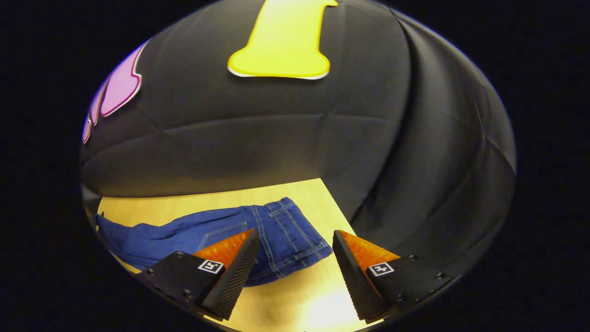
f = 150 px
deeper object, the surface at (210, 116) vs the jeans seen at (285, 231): The jeans seen at (285, 231)
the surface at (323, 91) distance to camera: 21.5cm
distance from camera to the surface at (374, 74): 21.2cm
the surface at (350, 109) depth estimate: 25.8cm
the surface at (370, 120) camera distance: 29.5cm
